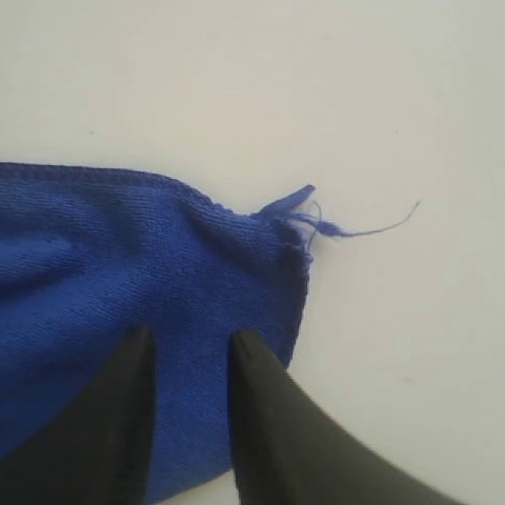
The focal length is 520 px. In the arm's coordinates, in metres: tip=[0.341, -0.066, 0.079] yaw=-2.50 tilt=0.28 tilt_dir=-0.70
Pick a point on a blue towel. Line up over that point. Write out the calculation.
Blue towel: at (4, 276)
Where the gripper would land: (196, 302)
Offset right in the picture ~ -0.070 m
Offset up in the picture ~ 0.008 m
Picture right, in the arm's axes = (cos(yaw), sin(yaw)) = (cos(-2.50), sin(-2.50)) = (-0.801, -0.598)
Picture up, in the arm's axes = (-sin(yaw), cos(yaw)) = (0.598, -0.801)
Move = offset right * picture right + offset up * picture up = -0.070 * (-0.801, -0.598) + 0.008 * (0.598, -0.801) = (0.061, 0.035) m
Goal = tip + move = (0.341, -0.066) + (0.061, 0.035) = (0.402, -0.031) m
Distance to move = sqrt(0.061**2 + 0.035**2) = 0.070 m
Already lined up (within 0.02 m)? 0.070 >= 0.02, so no
